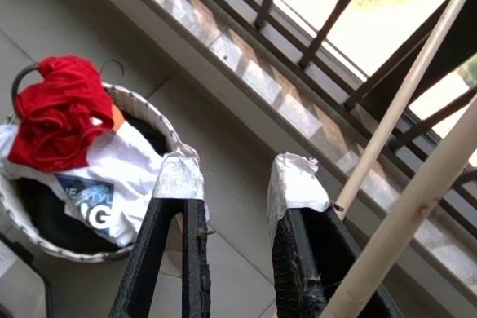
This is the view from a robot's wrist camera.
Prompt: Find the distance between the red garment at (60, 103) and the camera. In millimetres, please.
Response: Approx. 968 mm

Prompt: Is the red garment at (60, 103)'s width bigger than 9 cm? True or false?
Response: True

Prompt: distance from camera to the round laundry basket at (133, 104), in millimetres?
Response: Approx. 1088 mm

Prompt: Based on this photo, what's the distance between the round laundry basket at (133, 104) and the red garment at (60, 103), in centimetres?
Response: Approx. 17.0 cm

